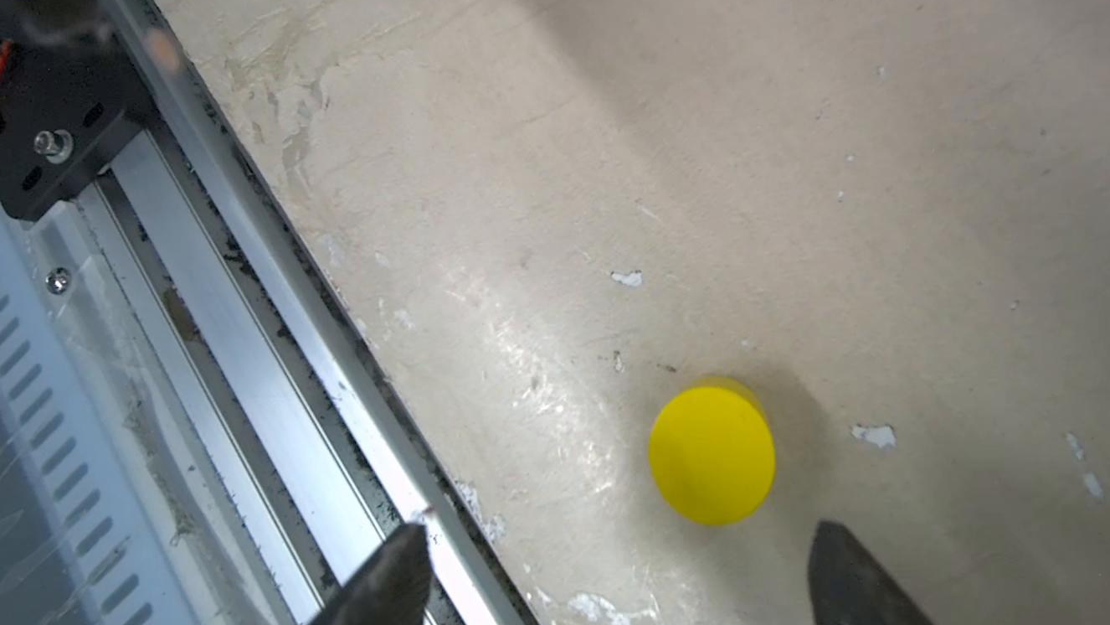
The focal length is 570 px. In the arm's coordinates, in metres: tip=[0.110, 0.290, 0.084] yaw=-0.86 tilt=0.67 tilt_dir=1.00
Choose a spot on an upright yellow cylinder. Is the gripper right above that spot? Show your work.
Upright yellow cylinder: pixel (711, 453)
Where the gripper would land: (655, 496)
Error right in the picture ≈ 0.013 m
Error up in the picture ≈ 0.010 m
Picture right, in the arm's axes = (cos(yaw), sin(yaw)) = (cos(-0.86), sin(-0.86)) = (0.652, -0.758)
Picture up, in the arm's axes = (-sin(yaw), cos(yaw)) = (0.758, 0.652)
Move = error right × picture right + error up × picture up = 0.013 × (0.652, -0.758) + 0.010 × (0.758, 0.652) = (0.016, -0.003) m
New position = tip + move = (0.110, 0.290) + (0.016, -0.003) = (0.126, 0.287) m
Length of the move = √(0.016² + (-0.003)²) = 0.016 m
Lined up (within 0.02 m)? 0.016 < 0.02, so yes
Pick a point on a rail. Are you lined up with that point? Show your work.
Rail: pixel (313, 304)
Where the gripper would land: (655, 496)
Error right in the picture ≈ -0.128 m
Error up in the picture ≈ 0.047 m
Picture right, in the arm's axes = (cos(yaw), sin(yaw)) = (cos(-0.86), sin(-0.86)) = (0.652, -0.758)
Picture up, in the arm's axes = (-sin(yaw), cos(yaw)) = (0.758, 0.652)
Move = error right × picture right + error up × picture up = -0.128 × (0.652, -0.758) + 0.047 × (0.758, 0.652) = (-0.048, 0.128) m
New position = tip + move = (0.110, 0.290) + (-0.048, 0.128) = (0.062, 0.418) m
Length of the move = √((-0.048)² + 0.128²) = 0.137 m
Lined up (within 0.02 m)? 0.137 ≥ 0.02, so no
